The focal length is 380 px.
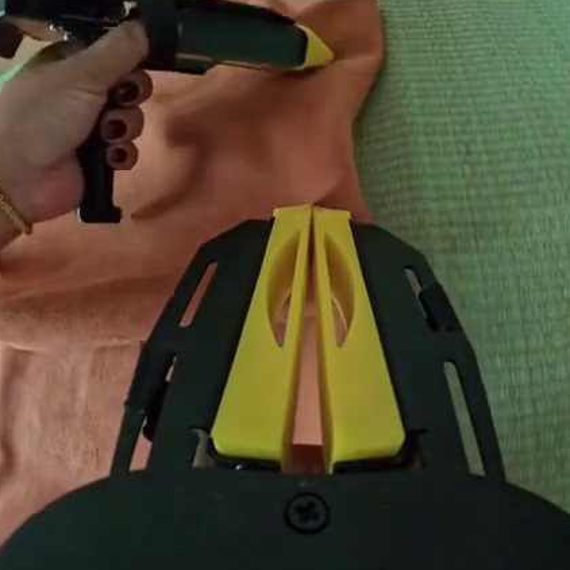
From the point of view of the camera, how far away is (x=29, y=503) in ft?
0.69

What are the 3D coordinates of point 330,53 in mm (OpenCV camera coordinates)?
(27, -142, 206)

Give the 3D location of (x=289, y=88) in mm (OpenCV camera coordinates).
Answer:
(2, -124, 220)

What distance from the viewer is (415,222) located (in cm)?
19.0

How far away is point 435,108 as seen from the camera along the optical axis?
0.20 metres

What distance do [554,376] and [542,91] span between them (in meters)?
0.17

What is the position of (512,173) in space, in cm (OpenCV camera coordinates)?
(12.5, -5.8, 17.9)

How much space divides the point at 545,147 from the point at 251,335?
0.20m

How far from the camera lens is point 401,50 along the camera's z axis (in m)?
0.22

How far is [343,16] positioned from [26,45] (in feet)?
1.72

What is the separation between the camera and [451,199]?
0.19 m

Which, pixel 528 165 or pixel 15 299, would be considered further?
pixel 15 299

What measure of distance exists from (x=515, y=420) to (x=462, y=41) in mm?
243

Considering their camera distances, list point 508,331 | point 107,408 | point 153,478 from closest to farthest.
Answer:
1. point 153,478
2. point 508,331
3. point 107,408

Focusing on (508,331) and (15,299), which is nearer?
(508,331)

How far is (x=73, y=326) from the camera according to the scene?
23.9 centimetres

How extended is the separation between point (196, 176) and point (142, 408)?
188 mm

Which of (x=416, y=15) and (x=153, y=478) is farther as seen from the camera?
(x=416, y=15)

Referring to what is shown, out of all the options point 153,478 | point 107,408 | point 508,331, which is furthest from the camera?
point 107,408

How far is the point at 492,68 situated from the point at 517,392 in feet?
0.66

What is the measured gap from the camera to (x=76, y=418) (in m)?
0.22

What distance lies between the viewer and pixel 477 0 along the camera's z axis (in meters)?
0.22

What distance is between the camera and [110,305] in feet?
0.76
